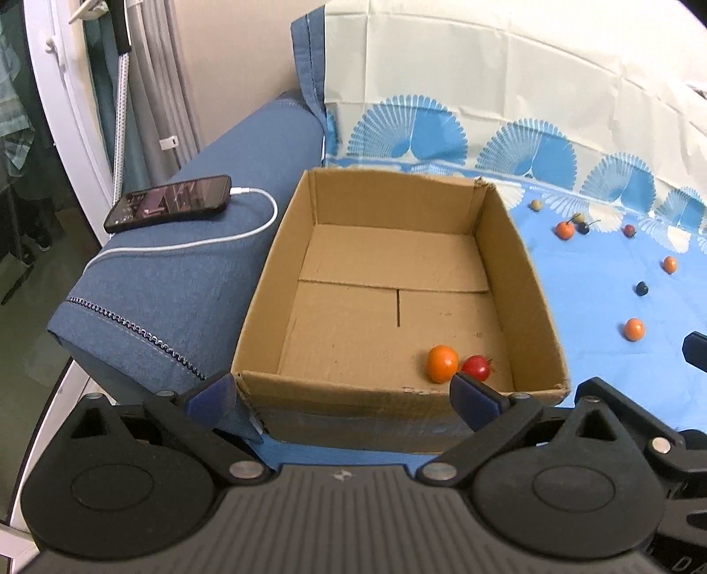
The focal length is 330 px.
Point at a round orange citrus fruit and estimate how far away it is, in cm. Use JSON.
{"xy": [442, 359], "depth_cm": 33.1}
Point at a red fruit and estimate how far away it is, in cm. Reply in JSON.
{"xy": [477, 365], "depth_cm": 32.2}
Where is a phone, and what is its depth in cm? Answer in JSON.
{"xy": [197, 198], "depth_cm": 33.8}
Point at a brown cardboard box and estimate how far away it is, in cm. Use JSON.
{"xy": [384, 268], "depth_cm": 46.3}
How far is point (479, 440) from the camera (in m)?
0.070
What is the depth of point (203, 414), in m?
0.105
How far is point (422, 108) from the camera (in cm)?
61.8
